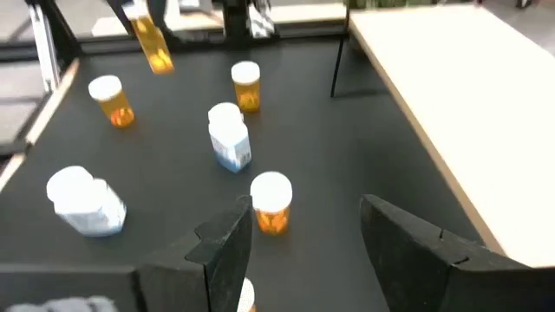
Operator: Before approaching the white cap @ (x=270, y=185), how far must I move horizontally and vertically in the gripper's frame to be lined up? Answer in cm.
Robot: Go 1.9cm left and 8.1cm down.
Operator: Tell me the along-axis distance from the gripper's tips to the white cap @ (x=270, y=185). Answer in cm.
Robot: Close to 17.8cm.
